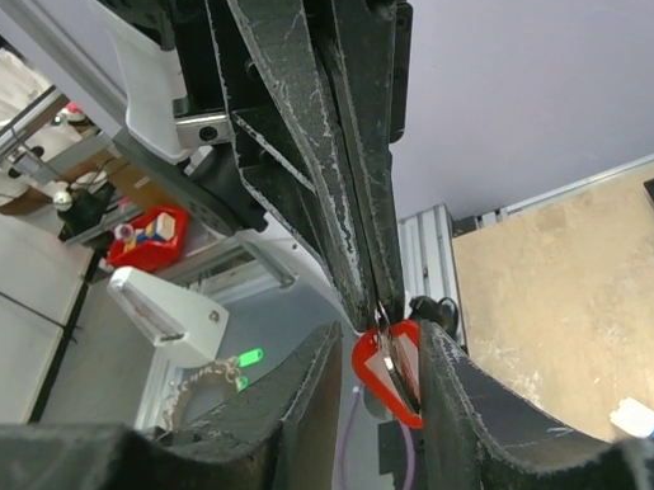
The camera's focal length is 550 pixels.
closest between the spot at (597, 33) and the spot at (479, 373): spot at (479, 373)
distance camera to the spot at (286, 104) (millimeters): 137
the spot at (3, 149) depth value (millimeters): 1098
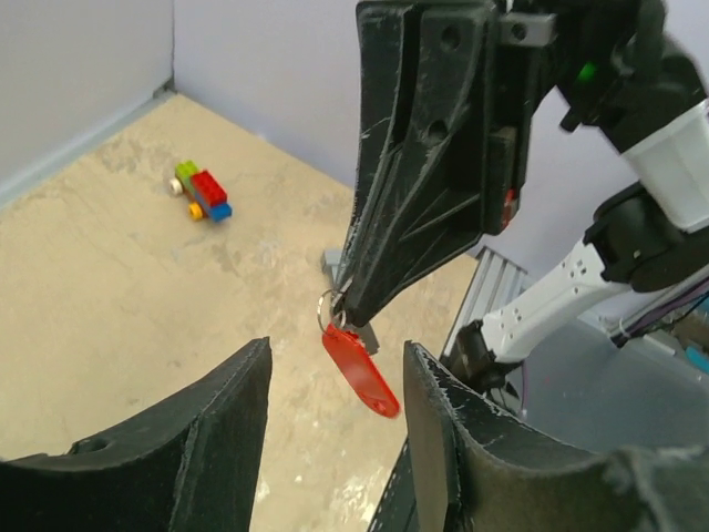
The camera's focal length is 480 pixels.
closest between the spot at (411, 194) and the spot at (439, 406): spot at (439, 406)
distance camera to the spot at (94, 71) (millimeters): 813
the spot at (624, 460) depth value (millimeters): 33
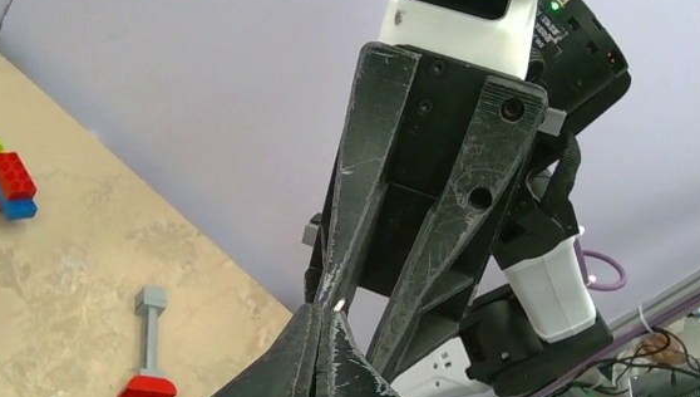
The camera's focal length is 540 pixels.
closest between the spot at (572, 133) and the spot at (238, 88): spot at (572, 133)
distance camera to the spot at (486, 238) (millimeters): 204
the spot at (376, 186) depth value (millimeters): 190
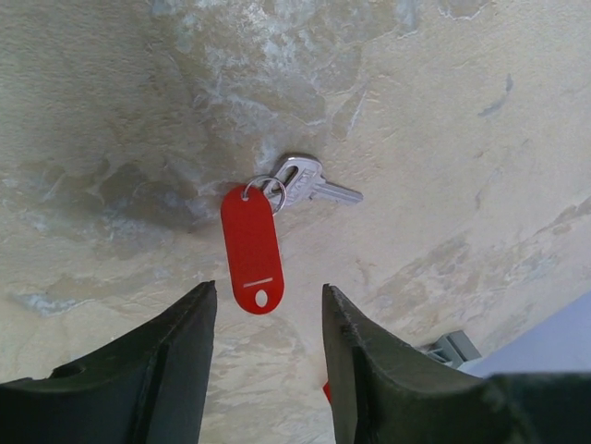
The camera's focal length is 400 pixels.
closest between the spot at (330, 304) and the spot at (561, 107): spot at (330, 304)
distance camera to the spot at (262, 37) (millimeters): 117
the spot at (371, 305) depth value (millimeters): 278
